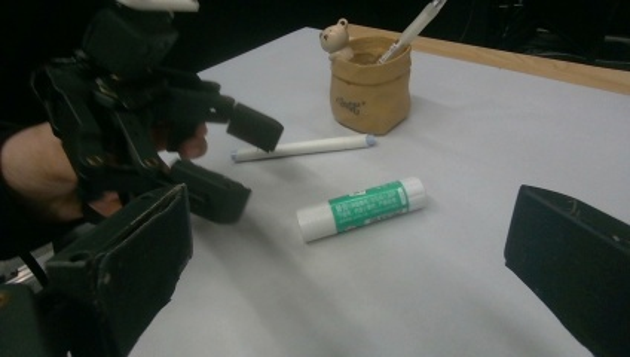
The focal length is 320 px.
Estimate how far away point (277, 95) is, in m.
0.44
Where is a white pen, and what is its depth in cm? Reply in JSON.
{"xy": [355, 142], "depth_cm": 31.6}
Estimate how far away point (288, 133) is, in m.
0.36
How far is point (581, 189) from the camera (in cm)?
23.9
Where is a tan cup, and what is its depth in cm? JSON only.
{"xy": [370, 100], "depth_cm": 30.6}
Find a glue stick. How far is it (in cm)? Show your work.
Position in the image: (373, 204)
Opposite edges: (300, 225), (423, 190)
Apparent size = sqrt((423 - 300)^2 + (225 - 190)^2) = 128 px
True size ≈ 9.3 cm
Depth = focal length * true size / apparent size = 320 * 9.3 / 128 = 23.2 cm
